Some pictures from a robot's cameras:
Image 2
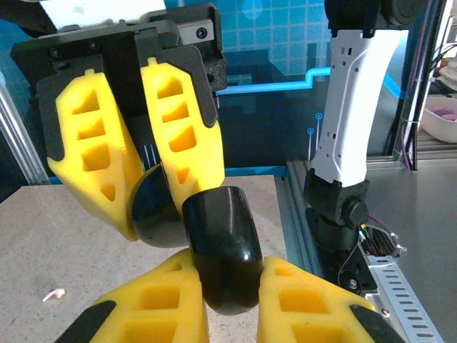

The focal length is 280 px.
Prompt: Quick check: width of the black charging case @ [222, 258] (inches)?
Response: 0.7

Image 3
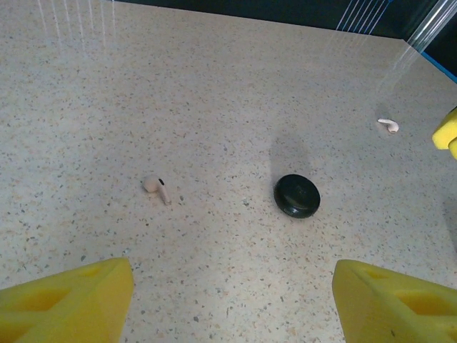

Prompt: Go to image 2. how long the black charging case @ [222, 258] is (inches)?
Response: 1.4

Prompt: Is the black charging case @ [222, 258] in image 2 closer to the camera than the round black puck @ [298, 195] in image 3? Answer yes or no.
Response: yes

